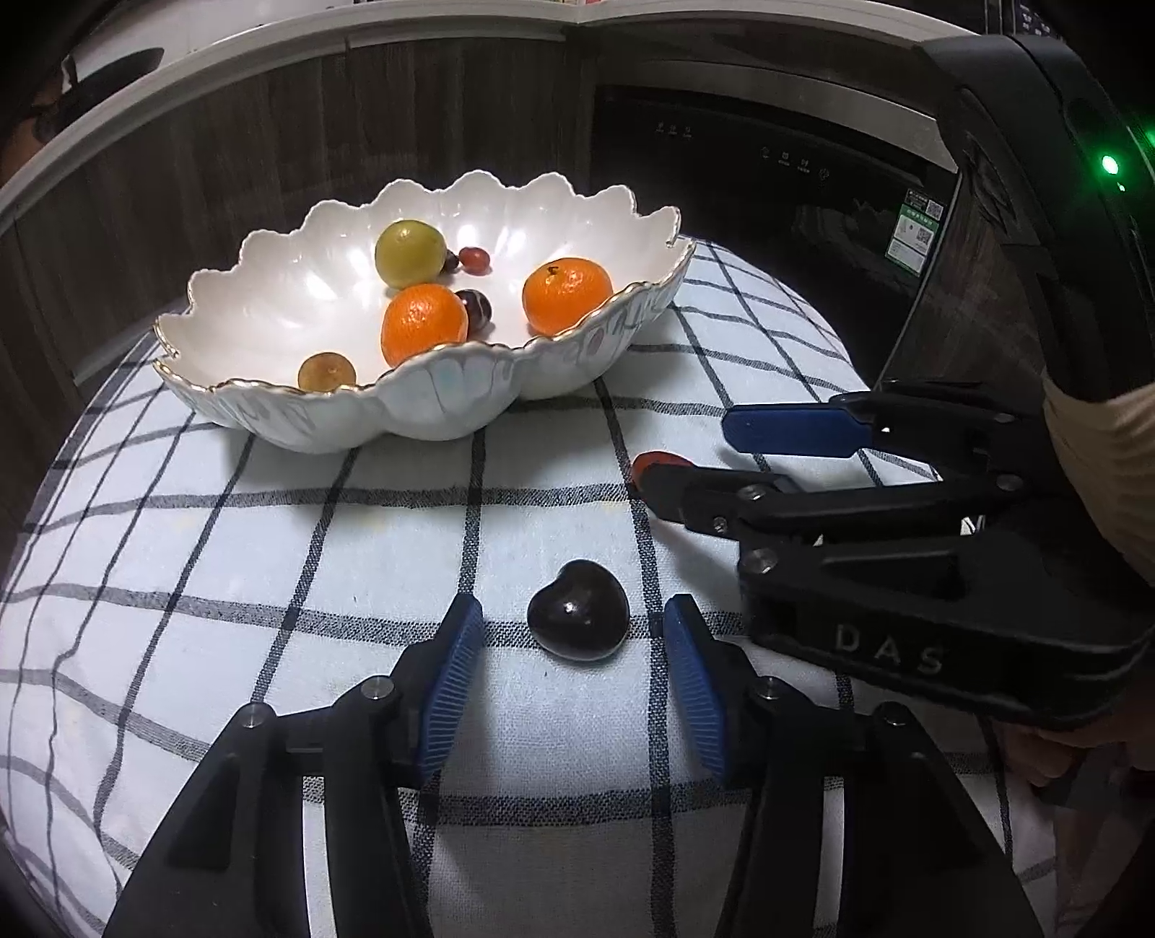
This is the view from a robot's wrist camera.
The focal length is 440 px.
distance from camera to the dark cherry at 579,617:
11 cm.
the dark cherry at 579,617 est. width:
3 cm.
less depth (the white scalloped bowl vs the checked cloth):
The checked cloth.
